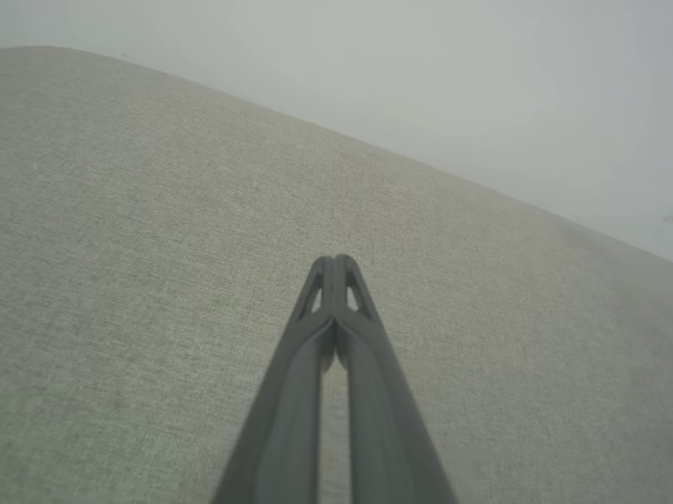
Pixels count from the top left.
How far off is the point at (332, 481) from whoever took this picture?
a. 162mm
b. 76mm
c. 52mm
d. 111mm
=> a.
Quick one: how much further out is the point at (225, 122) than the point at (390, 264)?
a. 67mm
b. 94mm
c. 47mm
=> b.
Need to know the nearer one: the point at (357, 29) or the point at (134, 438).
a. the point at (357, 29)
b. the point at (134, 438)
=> b.
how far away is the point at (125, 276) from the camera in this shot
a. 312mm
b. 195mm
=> b.
